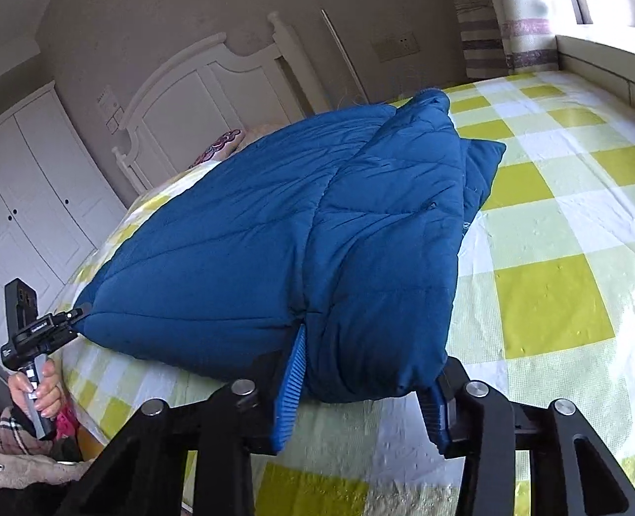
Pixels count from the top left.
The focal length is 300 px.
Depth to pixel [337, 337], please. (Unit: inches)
4.0 in
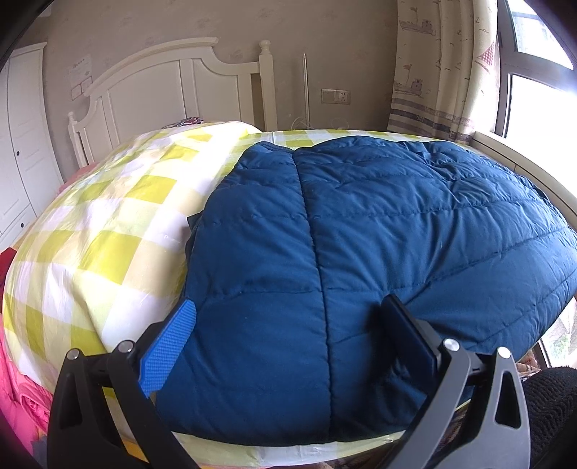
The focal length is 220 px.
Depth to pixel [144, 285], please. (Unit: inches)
6.1 in
